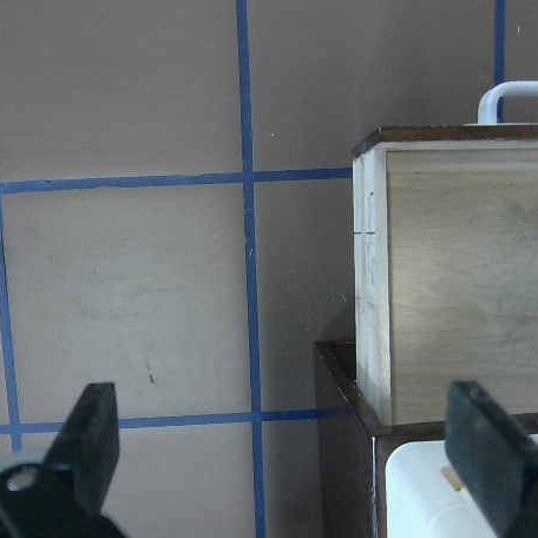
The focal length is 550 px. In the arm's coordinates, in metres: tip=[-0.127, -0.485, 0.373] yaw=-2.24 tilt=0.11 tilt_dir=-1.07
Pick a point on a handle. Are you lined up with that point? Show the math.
Handle: pixel (535, 89)
Spot straight below the gripper: (246, 254)
Error right in the picture ≈ 0.194 m
Error up in the picture ≈ 0.123 m
Picture right, in the arm's axes = (cos(yaw), sin(yaw)) = (cos(-2.24), sin(-2.24)) = (-0.620, -0.784)
Picture up, in the arm's axes = (-sin(yaw), cos(yaw)) = (0.784, -0.620)
Move = error right * picture right + error up * picture up = 0.194 * (-0.620, -0.784) + 0.123 * (0.784, -0.620) = (-0.024, -0.228) m
New position = tip + move = (-0.127, -0.485) + (-0.024, -0.228) = (-0.151, -0.713) m
Distance to move = sqrt((-0.024)^2 + (-0.228)^2) = 0.229 m
Lined up (within 0.02 m)? 0.229 >= 0.02, so no
